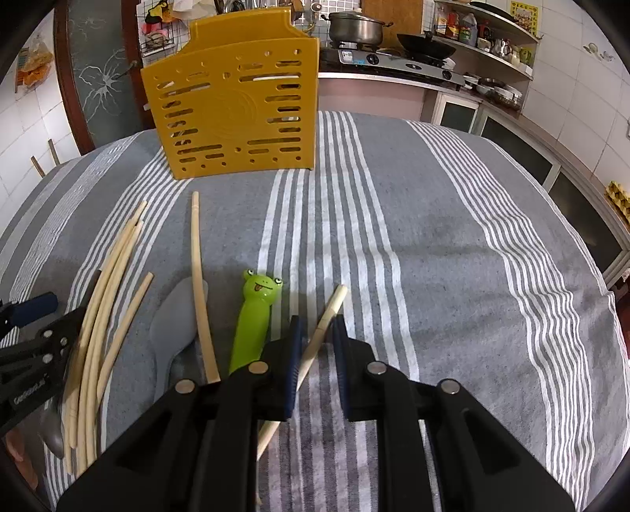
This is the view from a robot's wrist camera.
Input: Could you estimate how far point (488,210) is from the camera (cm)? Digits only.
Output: 19
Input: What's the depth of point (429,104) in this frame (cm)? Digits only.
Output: 89
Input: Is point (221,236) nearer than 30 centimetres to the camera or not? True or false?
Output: true
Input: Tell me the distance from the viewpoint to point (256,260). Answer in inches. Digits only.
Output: 6
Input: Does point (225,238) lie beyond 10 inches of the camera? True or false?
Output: false
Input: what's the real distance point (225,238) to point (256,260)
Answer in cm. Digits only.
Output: 3
